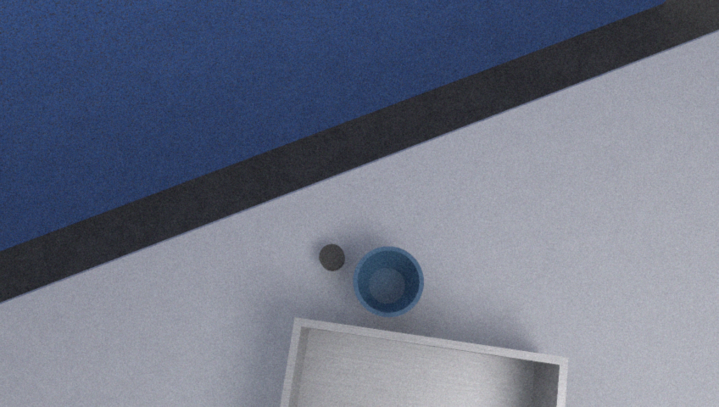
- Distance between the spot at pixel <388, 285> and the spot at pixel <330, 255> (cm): 5.5 cm
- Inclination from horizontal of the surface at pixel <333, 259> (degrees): 0 deg
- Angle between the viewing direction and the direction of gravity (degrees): 13 deg
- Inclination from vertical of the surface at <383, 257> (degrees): 14 deg
